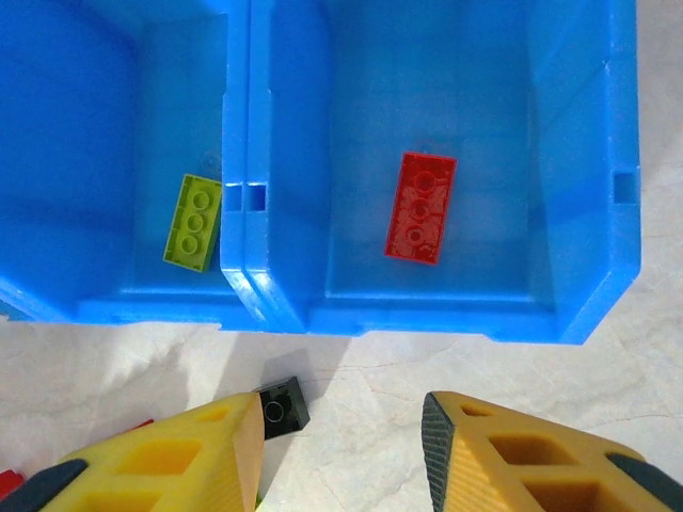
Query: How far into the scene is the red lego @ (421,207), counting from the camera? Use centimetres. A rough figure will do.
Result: 25 cm
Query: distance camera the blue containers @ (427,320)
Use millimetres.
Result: 218 mm
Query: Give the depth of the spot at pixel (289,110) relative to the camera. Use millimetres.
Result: 203 mm
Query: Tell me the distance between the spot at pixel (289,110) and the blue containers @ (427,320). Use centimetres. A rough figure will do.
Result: 13 cm
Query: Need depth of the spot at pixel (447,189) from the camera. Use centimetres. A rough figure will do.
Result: 25 cm
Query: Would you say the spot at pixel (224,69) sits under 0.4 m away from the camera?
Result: Yes
